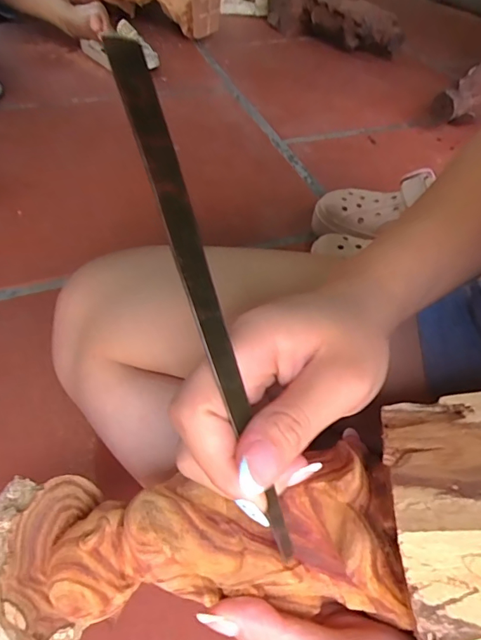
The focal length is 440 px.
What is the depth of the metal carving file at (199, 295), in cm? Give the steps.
Opposite edges: (118, 36), (293, 554)
Physical size ≈ 19.1 cm
Size in pixels = sqrt((293 - 118)^2 + (554 - 36)^2) = 547 px
Depth = focal length * physical size / size in pixels = 440 * 19.1 / 547 = 15.4 cm
